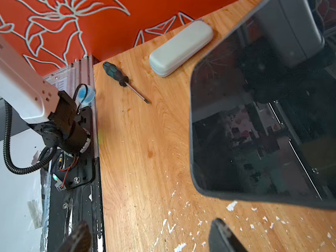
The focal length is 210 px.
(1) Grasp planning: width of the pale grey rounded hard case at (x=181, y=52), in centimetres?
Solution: About 6.9 cm, judging by the image.
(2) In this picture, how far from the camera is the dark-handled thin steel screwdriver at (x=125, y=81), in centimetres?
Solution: 56.7 cm from the camera.
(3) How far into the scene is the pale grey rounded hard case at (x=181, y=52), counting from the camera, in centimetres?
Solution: 52.4 cm.
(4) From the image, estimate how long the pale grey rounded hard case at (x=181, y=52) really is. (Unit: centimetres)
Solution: 18.2 cm.
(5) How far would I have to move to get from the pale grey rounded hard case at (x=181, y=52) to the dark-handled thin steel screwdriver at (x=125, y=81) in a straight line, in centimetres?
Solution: The distance is about 16.4 cm.
